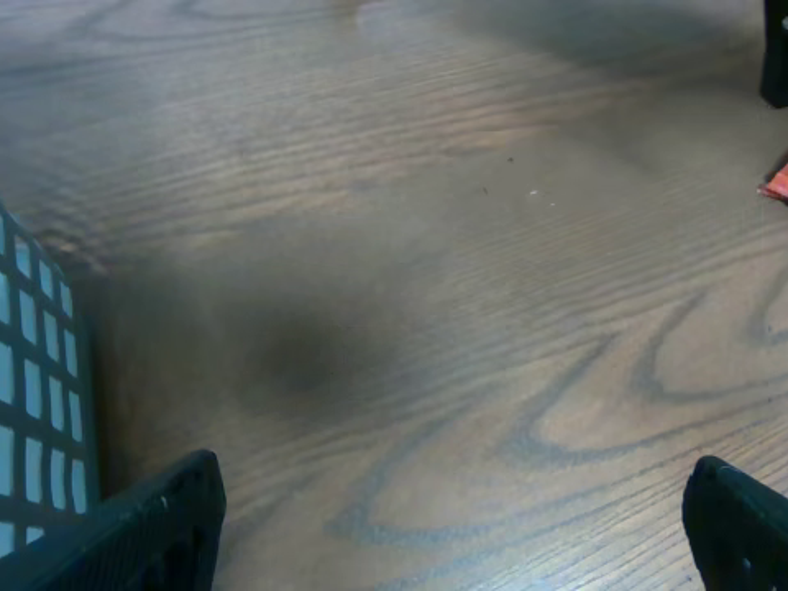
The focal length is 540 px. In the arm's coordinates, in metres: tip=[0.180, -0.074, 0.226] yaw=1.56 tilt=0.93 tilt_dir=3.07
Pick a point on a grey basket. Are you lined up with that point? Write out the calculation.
Grey basket: at (13, 465)
Going straight down, the gripper lands at: (418, 540)
Offset right in the image ≈ -0.158 m
Offset up in the image ≈ 0.019 m
Image right, in the arm's axes = (cos(yaw), sin(yaw)) = (cos(1.56), sin(1.56)) = (0.011, 1.000)
Image up, in the arm's axes = (-sin(yaw), cos(yaw)) = (-1.000, 0.011)
Move = offset right × image right + offset up × image up = -0.158 × (0.011, 1.000) + 0.019 × (-1.000, 0.011) = (-0.021, -0.158) m
New position = tip + move = (0.180, -0.074) + (-0.021, -0.158) = (0.159, -0.232) m
Distance to move = √((-0.021)² + (-0.158)²) = 0.159 m
Lined up (within 0.02 m)? 0.159 ≥ 0.02, so no
